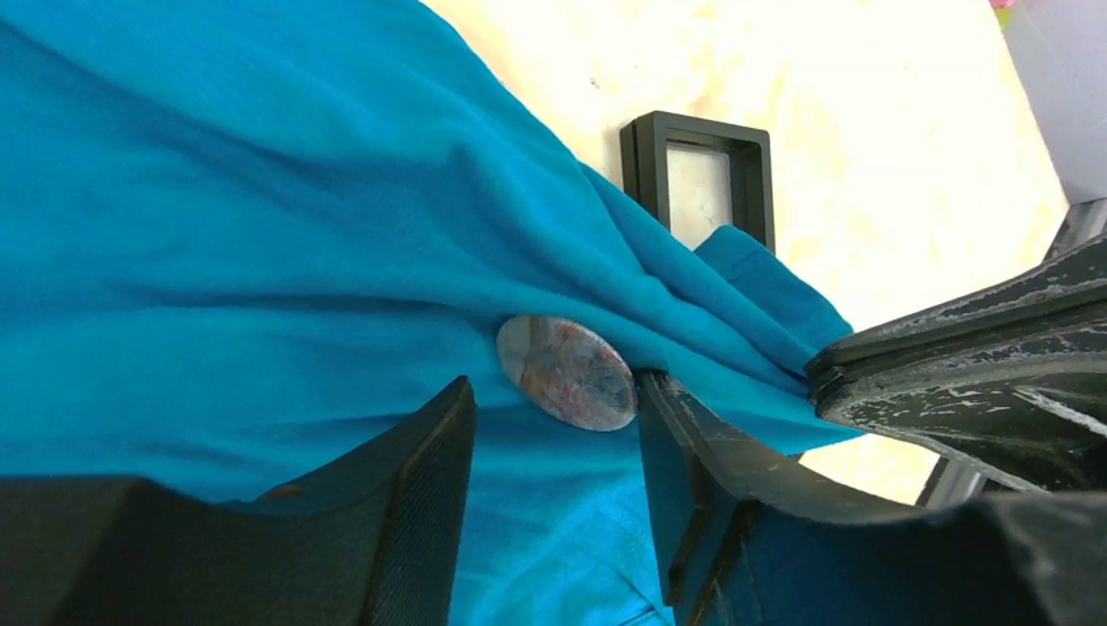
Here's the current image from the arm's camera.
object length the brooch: 4cm
